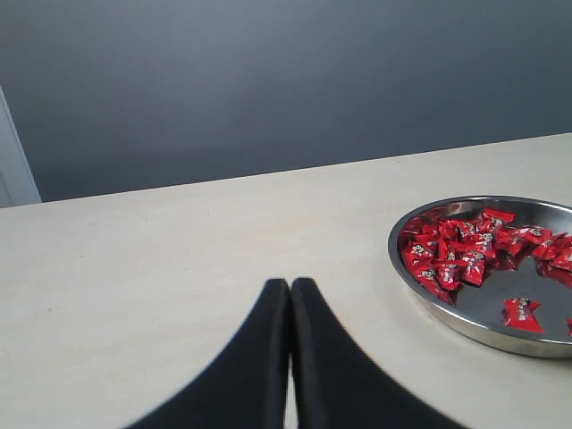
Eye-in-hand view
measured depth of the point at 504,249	47 centimetres
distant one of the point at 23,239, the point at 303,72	the point at 303,72
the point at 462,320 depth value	35 centimetres
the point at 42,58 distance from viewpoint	81 centimetres
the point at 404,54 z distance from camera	92 centimetres
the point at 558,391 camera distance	33 centimetres
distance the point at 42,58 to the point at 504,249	82 centimetres
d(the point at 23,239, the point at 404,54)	77 centimetres
